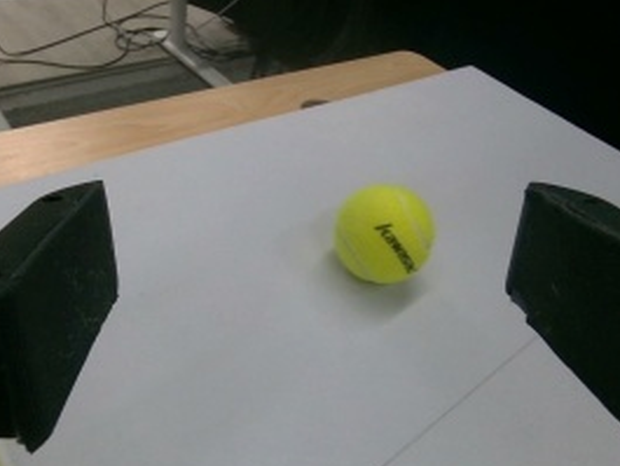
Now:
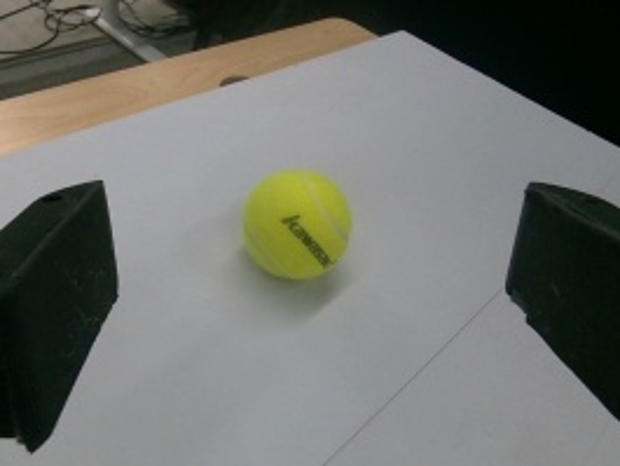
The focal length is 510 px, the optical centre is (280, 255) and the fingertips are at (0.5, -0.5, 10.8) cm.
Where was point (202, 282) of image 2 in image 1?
[294, 280]
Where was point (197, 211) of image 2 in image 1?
[287, 218]
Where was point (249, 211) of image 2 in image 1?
[343, 219]
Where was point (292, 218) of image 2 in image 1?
[385, 226]
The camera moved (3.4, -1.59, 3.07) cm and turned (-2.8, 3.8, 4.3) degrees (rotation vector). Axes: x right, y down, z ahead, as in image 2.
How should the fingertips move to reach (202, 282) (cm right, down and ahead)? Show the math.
Match in image 1: (294, 280)
Lens distortion: small
Without the rotation = (294, 280) rotated by (2.8, -3.8, -4.3) degrees = (261, 255)
Shift in x = 261 - 202 = 59 px
Pixels from centre = 261 - 280 = -19 px
Depth = (focal length * move right - pixels from centre * move ahead) / shift = (510 * 3.4 - (-19) * 3.07) / 59 = (1734 - (-58.33)) / 59 = 1792.33 / 59 = 30.4 cm
Right of the camera = (x - centre x) * depth / focal length = (202 - 280) * 30.4 / 510 = -4.6 cm
Down from the camera = (y - centre y) * depth / focal length = (282 - 255) * 30.4 / 510 = 1.6 cm
Offset = (right, down, depth) - fingertips = (-4.6, 1.6, 30.4) - (0.5, -0.5, 10.8) = (-5.1, 2.1, 19.6) cm
Between the fingers? no
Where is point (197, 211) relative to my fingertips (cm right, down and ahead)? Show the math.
Match in image 1: (287, 218)
Lens distortion: small
Without the rotation = (287, 218) rotated by (2.8, -3.8, -4.3) degrees = (249, 194)
Shift in x = 249 - 197 = 52 px
Pixels from centre = 249 - 280 = -31 px
Depth = (focal length * move right - pixels from centre * move ahead) / shift = (510 * 3.4 - (-31) * 3.07) / 52 = (1734 - (-95.17)) / 52 = 1829.17 / 52 = 35.2 cm
Right of the camera = (x - centre x) * depth / focal length = (197 - 280) * 35.2 / 510 = -5.7 cm
Down from the camera = (y - centre y) * depth / focal length = (211 - 255) * 35.2 / 510 = -3.0 cm
Offset = (right, down, depth) - fingertips = (-5.7, -3.0, 35.2) - (0.5, -0.5, 10.8) = (-6.2, -2.5, 24.4) cm
Between the fingers? no
